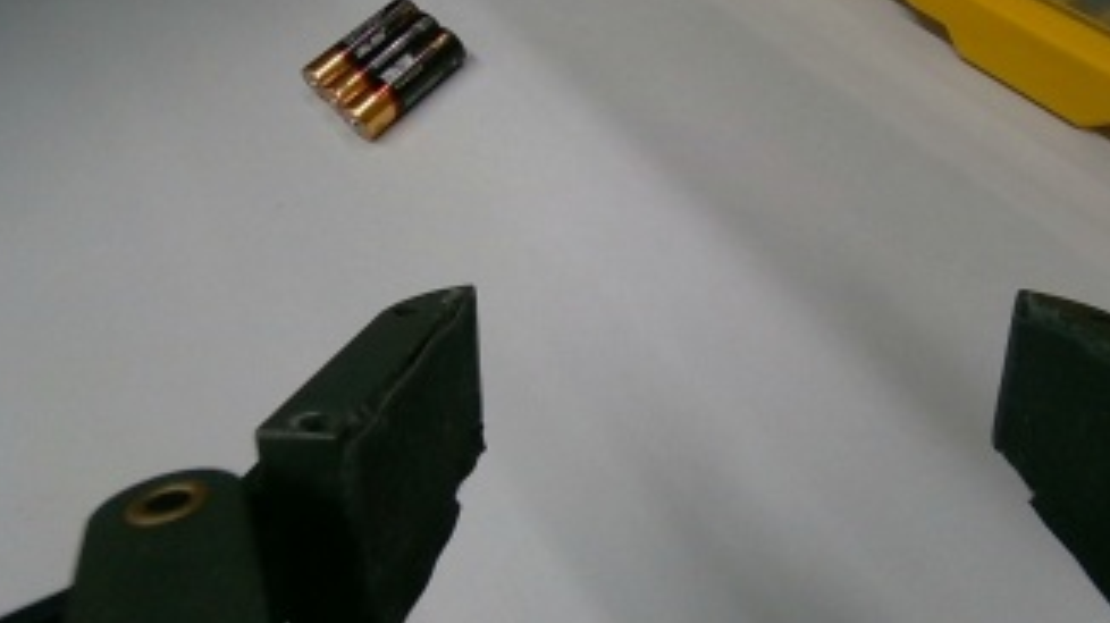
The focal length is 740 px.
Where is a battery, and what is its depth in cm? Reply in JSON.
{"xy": [434, 56], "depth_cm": 26.4}
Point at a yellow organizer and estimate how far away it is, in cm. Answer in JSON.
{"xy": [1057, 42], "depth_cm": 22.6}
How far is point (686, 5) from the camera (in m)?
0.287
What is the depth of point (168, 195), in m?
0.254
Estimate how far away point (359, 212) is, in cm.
24.1
